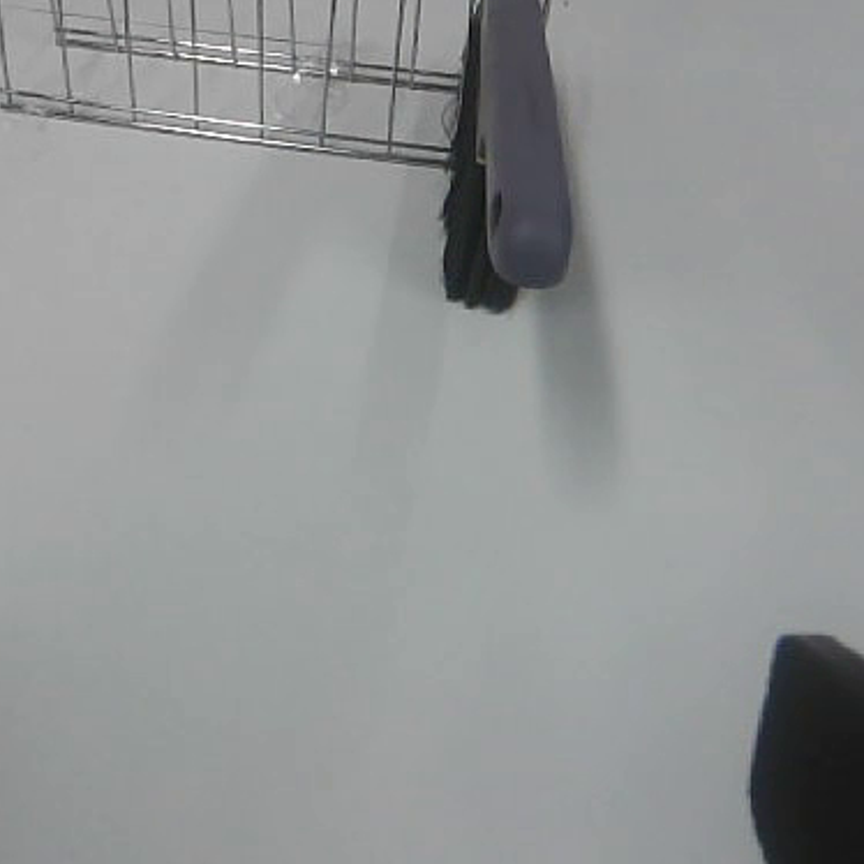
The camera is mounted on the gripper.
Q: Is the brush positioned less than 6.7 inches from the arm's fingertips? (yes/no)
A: No.
